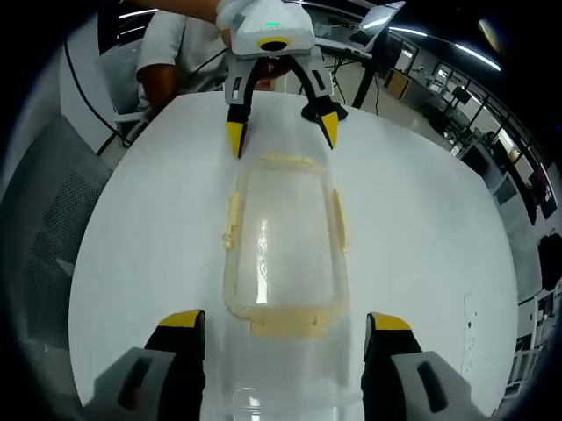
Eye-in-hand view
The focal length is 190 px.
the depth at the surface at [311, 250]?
17.9 centimetres
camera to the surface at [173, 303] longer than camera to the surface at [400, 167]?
Nope
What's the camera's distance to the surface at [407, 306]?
16.0 centimetres
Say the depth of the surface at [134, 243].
15.6 centimetres
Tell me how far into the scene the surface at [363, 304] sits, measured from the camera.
15.9 centimetres
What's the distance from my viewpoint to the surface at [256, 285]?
15.7 centimetres
